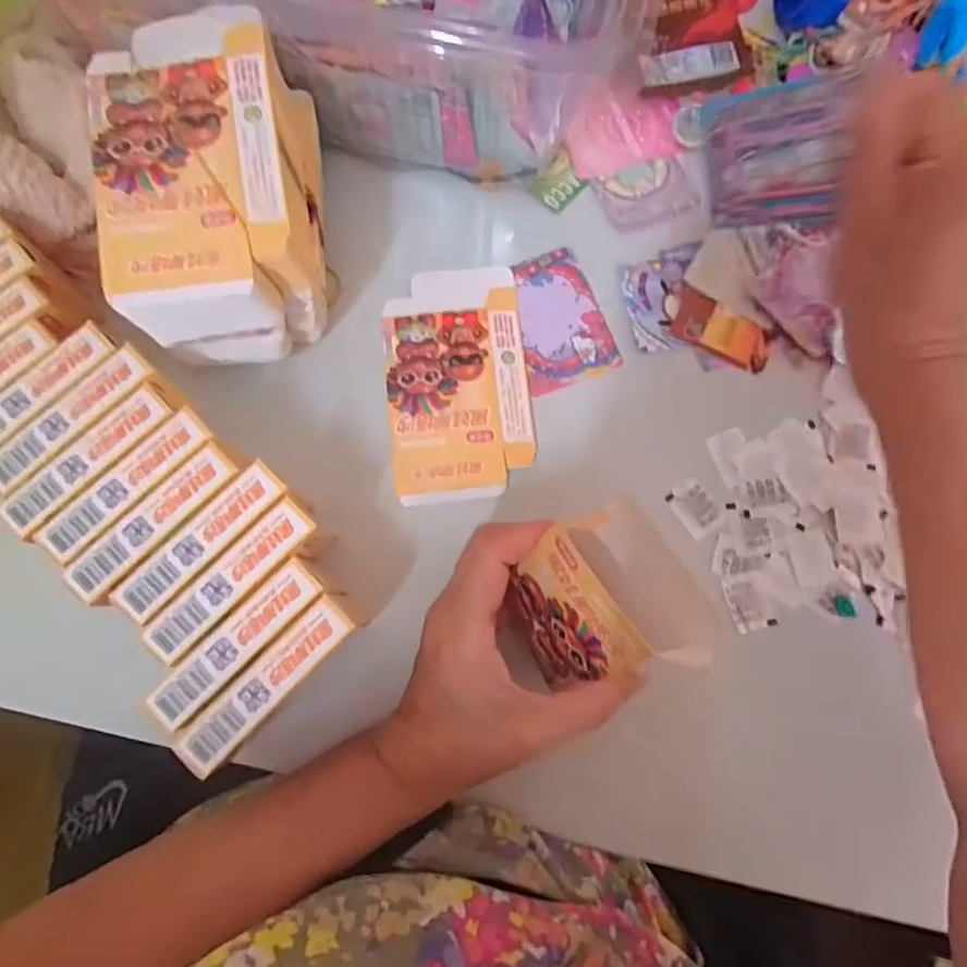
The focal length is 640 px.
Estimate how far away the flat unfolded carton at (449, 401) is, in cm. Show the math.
Opposite edges: (446, 270), (468, 497)
Real span ≈ 13.6 cm
Span in pixels = √((468 − 446)² + (497 − 270)²) = 228 px
Distance from the camera = focal length × real span / span in pixels = 640 × 13.6 / 228 = 38.2 cm
